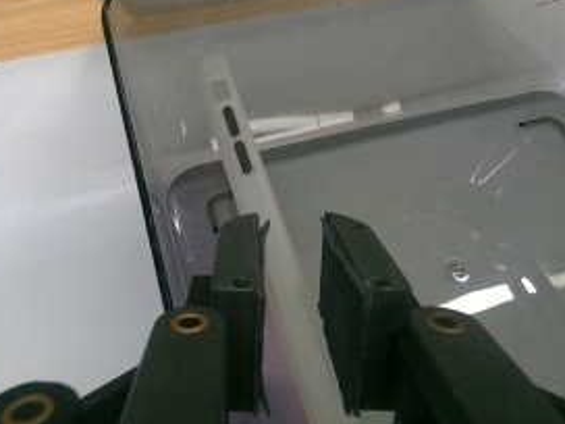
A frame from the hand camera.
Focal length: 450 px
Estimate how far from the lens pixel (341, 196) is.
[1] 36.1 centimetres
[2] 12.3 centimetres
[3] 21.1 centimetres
[3] 21.1 centimetres
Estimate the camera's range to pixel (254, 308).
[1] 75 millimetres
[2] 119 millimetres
[1] 75 millimetres
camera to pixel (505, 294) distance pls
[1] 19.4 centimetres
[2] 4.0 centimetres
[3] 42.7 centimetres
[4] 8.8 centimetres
[1] 19.4 centimetres
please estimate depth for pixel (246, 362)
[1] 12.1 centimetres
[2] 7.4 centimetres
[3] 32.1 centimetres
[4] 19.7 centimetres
[2] 7.4 centimetres
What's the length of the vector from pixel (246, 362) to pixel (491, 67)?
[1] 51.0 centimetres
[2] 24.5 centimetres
[2] 24.5 centimetres
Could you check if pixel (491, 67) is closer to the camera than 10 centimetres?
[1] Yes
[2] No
[2] No
